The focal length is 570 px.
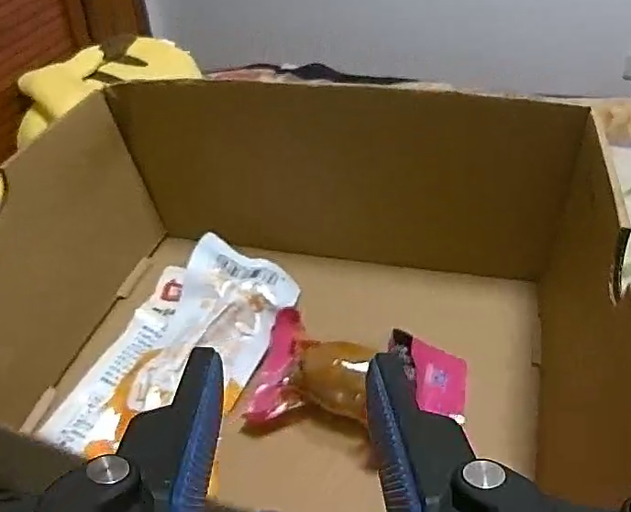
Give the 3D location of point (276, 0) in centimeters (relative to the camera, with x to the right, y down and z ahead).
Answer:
(-13.6, -92.4, 189.4)

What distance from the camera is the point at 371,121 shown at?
0.31 metres

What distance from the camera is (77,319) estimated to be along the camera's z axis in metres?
0.33

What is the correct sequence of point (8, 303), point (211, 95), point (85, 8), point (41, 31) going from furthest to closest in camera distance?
point (85, 8), point (41, 31), point (211, 95), point (8, 303)

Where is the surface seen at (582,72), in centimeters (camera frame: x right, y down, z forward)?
(93.2, -61.8, 172.4)

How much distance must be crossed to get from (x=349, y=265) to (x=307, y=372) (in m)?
0.12

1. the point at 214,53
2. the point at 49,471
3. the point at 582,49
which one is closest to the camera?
the point at 49,471

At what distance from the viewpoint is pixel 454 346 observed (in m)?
0.31

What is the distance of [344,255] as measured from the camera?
373 mm

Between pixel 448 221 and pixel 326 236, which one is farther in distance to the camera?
pixel 326 236

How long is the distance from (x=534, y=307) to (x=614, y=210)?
0.443ft

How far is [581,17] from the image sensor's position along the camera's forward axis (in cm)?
160.2

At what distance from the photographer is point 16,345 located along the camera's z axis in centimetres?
28.5

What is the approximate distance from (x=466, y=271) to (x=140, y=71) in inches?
33.40

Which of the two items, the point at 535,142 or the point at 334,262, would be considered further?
the point at 334,262

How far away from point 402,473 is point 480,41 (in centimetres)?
193.7

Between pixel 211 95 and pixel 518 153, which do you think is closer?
pixel 518 153

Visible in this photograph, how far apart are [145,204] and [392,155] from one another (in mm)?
181

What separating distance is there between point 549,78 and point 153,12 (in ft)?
5.06

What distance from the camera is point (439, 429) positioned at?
9.6 cm

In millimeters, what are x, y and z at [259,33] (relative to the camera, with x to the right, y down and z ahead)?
(-209, -837, 2003)

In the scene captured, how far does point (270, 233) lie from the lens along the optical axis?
1.249 ft

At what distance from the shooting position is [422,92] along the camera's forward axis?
0.29m
